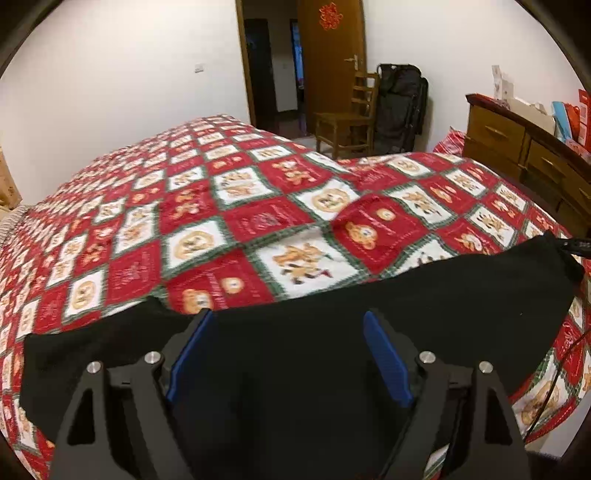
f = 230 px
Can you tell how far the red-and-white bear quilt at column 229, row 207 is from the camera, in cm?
31.0
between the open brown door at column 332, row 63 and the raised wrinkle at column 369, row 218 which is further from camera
open brown door
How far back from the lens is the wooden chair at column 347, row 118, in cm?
154.0
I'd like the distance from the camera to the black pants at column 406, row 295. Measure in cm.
16.2
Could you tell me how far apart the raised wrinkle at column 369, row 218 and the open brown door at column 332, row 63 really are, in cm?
231.7
